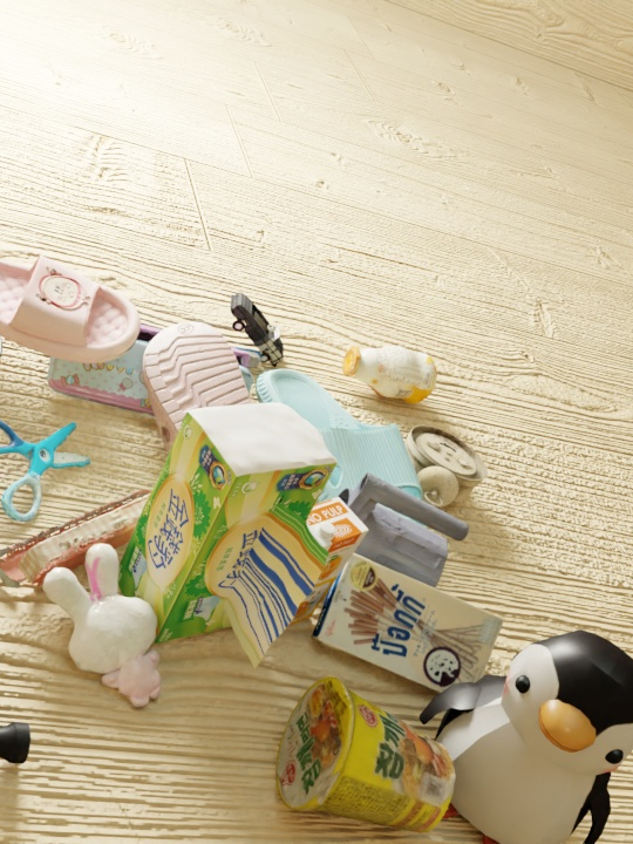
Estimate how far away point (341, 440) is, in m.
1.082
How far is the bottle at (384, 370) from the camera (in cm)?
127.1
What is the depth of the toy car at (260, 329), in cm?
123.2
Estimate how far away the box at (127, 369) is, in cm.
111.3
